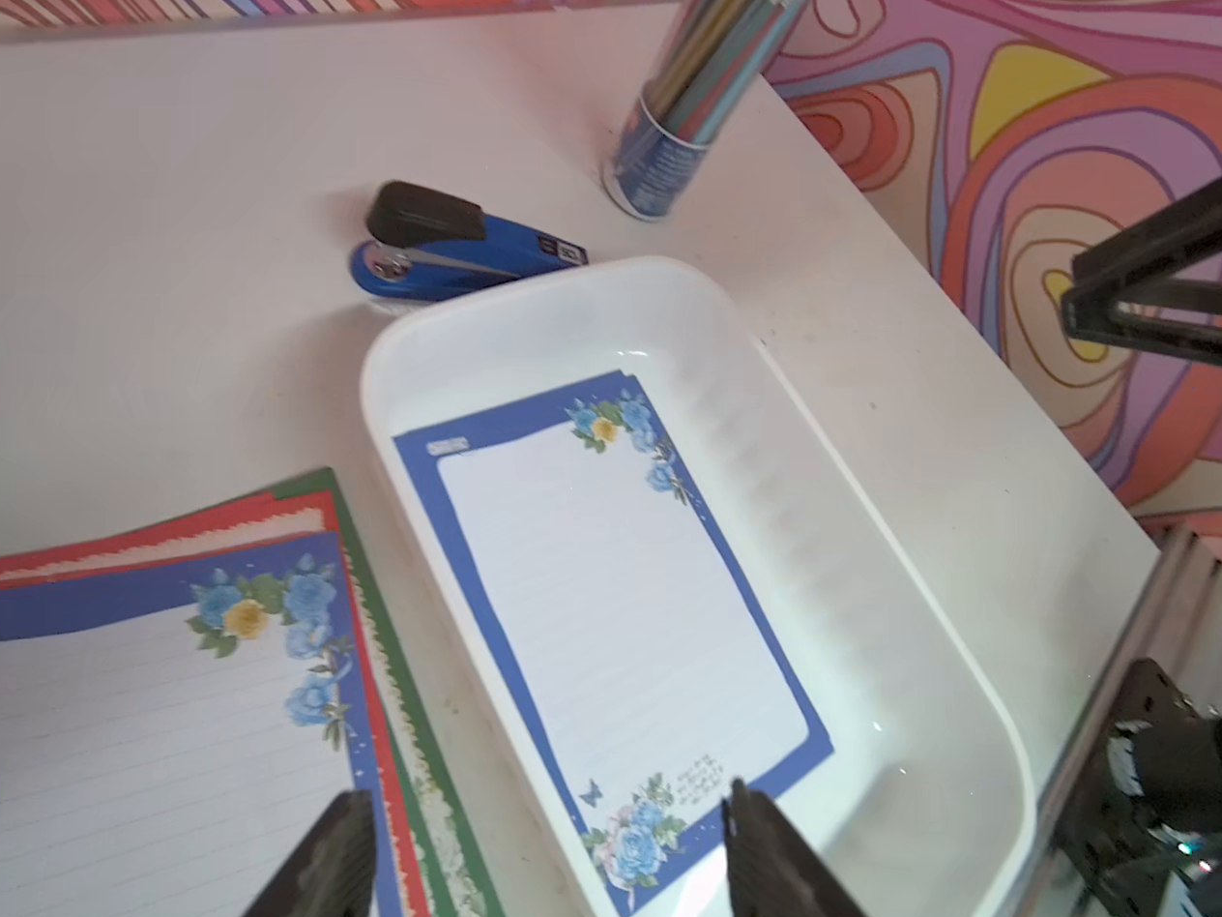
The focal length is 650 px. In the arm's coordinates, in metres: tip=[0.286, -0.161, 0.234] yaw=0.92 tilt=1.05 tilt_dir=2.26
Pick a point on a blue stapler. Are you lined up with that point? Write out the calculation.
Blue stapler: at (436, 251)
Spot straight below the gripper: (357, 859)
Error right in the picture ≈ 0.000 m
Error up in the picture ≈ 0.293 m
Picture right, in the arm's axes = (cos(yaw), sin(yaw)) = (cos(0.92), sin(0.92)) = (0.606, 0.796)
Picture up, in the arm's axes = (-sin(yaw), cos(yaw)) = (-0.796, 0.606)
Move = error right · picture right + error up · picture up = 0.000 · (0.606, 0.796) + 0.293 · (-0.796, 0.606) = (-0.233, 0.178) m
New position = tip + move = (0.286, -0.161) + (-0.233, 0.178) = (0.053, 0.017) m
Length of the move = √((-0.233)² + 0.178²) = 0.293 m
Lined up (within 0.02 m)? 0.293 ≥ 0.02, so no
